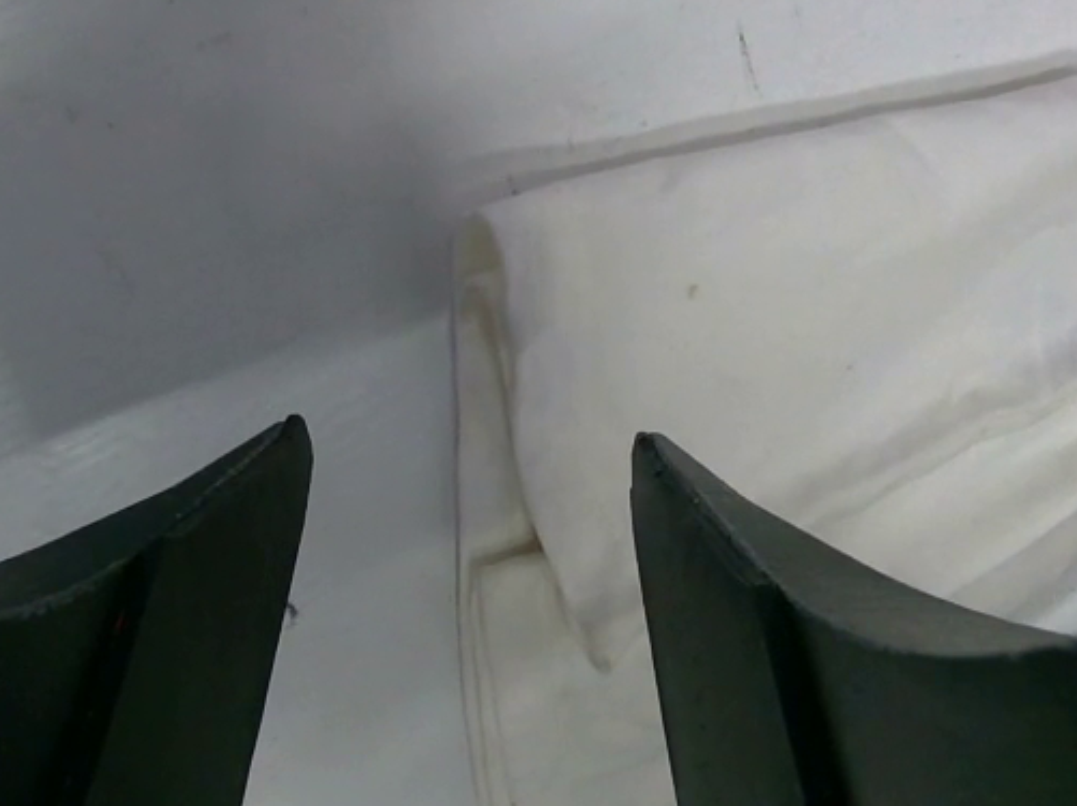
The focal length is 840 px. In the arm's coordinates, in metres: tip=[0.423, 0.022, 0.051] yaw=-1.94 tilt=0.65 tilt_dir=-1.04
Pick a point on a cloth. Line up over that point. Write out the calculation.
Cloth: at (908, 321)
Spot straight below the gripper: (397, 365)
Error right in the picture ≈ 0.150 m
Error up in the picture ≈ -0.010 m (measured in the arm's xy plane; from this camera angle, the point appears above the landing spot)
Picture right, in the arm's axes = (cos(yaw), sin(yaw)) = (cos(-1.94), sin(-1.94)) = (-0.361, -0.933)
Picture up, in the arm's axes = (-sin(yaw), cos(yaw)) = (0.933, -0.361)
Move = error right × picture right + error up × picture up = 0.150 × (-0.361, -0.933) + (-0.010) × (0.933, -0.361) = (-0.063, -0.136) m
Target = tip + move = (0.423, 0.022) + (-0.063, -0.136) = (0.360, -0.114) m
Distance to move = √((-0.063)² + (-0.136)²) = 0.150 m
Lined up before the move (within 0.02 m)? 0.150 ≥ 0.02, so no
